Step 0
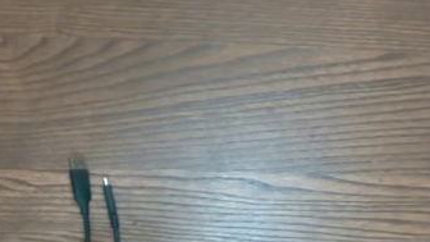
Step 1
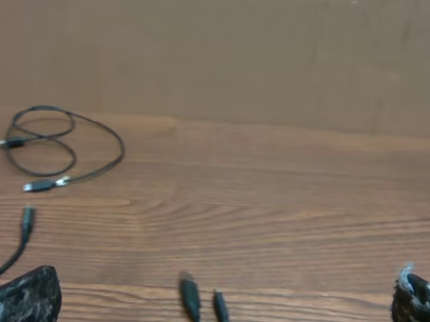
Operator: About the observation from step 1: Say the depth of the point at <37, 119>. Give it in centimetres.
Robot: about 58 centimetres
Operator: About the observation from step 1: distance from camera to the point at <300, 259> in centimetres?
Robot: about 34 centimetres
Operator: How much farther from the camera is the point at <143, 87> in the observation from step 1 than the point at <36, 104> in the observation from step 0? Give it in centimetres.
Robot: 25 centimetres
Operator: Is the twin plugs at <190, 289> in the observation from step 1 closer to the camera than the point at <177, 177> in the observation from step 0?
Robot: yes
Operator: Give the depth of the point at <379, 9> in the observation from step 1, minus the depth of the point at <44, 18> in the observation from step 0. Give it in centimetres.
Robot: 15 centimetres
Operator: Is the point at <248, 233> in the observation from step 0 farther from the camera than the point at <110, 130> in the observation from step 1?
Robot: no
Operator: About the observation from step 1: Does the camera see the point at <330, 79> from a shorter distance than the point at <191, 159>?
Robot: no
